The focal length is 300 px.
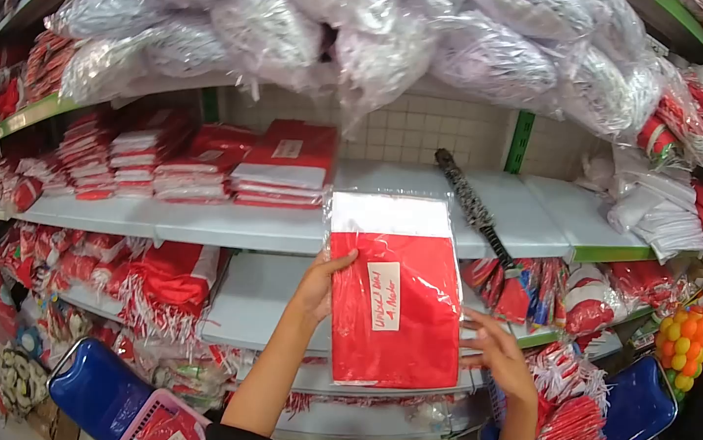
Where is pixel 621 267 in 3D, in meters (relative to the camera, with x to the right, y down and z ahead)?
(0.916, 0.177, 0.713)

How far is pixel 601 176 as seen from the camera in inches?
28.64

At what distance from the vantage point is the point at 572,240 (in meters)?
0.54

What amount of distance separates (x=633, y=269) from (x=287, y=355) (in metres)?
1.12

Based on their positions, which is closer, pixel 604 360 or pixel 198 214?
pixel 198 214

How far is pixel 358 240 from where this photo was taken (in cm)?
41.7

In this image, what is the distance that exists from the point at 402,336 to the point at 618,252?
61.9cm

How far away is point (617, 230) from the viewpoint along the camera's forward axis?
56.6cm

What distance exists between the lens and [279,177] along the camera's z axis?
0.55 metres

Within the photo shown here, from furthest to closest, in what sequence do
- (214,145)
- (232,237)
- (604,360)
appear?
1. (604,360)
2. (214,145)
3. (232,237)

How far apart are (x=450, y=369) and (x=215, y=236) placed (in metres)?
0.46

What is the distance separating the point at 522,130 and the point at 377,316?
2.151ft

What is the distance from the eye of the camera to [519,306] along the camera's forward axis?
0.72 m

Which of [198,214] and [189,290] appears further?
[189,290]

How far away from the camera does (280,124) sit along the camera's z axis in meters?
0.77

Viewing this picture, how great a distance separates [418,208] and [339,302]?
0.574 ft

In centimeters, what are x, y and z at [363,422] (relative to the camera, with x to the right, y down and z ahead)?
(3.4, 87.3, 109.5)

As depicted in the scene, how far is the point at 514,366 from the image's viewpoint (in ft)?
1.00

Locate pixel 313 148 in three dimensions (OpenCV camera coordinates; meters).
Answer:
(-0.086, -0.157, 0.652)

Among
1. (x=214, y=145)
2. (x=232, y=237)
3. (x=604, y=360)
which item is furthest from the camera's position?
(x=604, y=360)

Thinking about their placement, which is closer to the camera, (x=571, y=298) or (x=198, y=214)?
(x=198, y=214)

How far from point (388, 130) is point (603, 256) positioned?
2.148 feet

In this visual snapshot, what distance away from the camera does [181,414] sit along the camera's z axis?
0.72m
